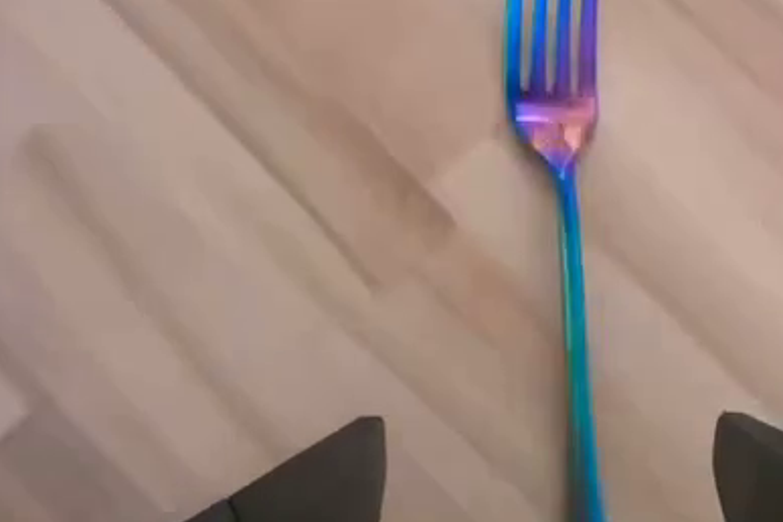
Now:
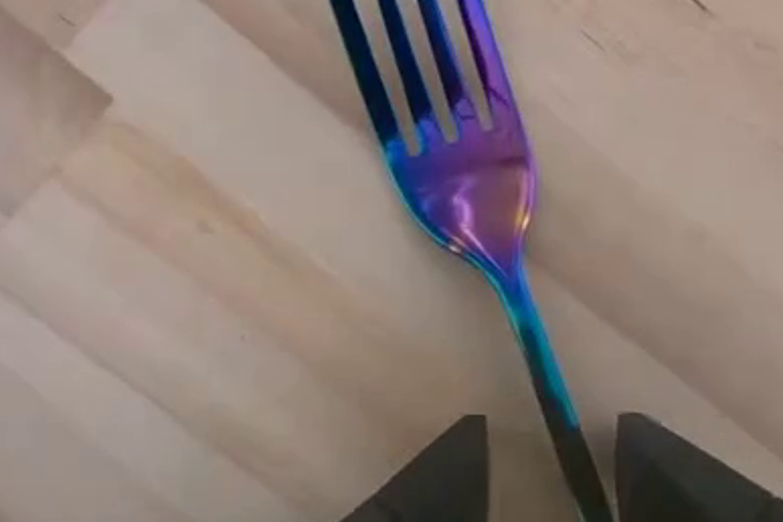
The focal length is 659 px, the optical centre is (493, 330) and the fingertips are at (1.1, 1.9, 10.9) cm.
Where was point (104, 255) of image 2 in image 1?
[442, 331]
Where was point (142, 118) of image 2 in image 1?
[476, 240]
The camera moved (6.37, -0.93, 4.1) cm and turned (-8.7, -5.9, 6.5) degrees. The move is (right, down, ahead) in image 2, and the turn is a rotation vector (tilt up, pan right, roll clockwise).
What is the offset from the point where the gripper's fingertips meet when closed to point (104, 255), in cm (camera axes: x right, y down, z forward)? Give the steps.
Match in image 1: (442, 331)
Lens distortion: small
With the camera's turn undone = (442, 331) rotated by (8.7, 5.9, -6.5) degrees = (504, 232)
Shift in x = 504 - 104 = 400 px
Pixels from centre = 504 - 493 = 11 px
Depth = (focal length * move right - pixels from centre * move ahead) / shift = (659 * 6.37 - 11 * 4.1) / 400 = (4197.83 - 45.1) / 400 = 4152.73 / 400 = 10.4 cm
Right of the camera = (x - centre x) * depth / focal length = (104 - 493) * 10.4 / 659 = -6.1 cm
Down from the camera = (y - centre y) * depth / focal length = (255 - 330) * 10.4 / 659 = -1.2 cm
From the fingertips = (right, down, depth) - fingertips = (-6.1, -1.2, 10.4) - (1.1, 1.9, 10.9) = (-7.2, -3.1, -0.5) cm
Between the fingers? no
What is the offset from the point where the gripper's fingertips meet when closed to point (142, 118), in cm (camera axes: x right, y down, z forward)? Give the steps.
Match in image 1: (476, 240)
Lens distortion: small
With the camera's turn undone = (476, 240) rotated by (8.7, 5.9, -6.5) degrees = (528, 134)
Shift in x = 528 - 142 = 386 px
Pixels from centre = 528 - 493 = 35 px
Depth = (focal length * move right - pixels from centre * move ahead) / shift = (659 * 6.37 - 35 * 4.1) / 386 = (4197.83 - 143.5) / 386 = 4054.33 / 386 = 10.5 cm
Right of the camera = (x - centre x) * depth / focal length = (142 - 493) * 10.5 / 659 = -5.6 cm
Down from the camera = (y - centre y) * depth / focal length = (118 - 330) * 10.5 / 659 = -3.4 cm
From the fingertips = (right, down, depth) - fingertips = (-5.6, -3.4, 10.5) - (1.1, 1.9, 10.9) = (-6.7, -5.3, -0.4) cm
Between the fingers? no
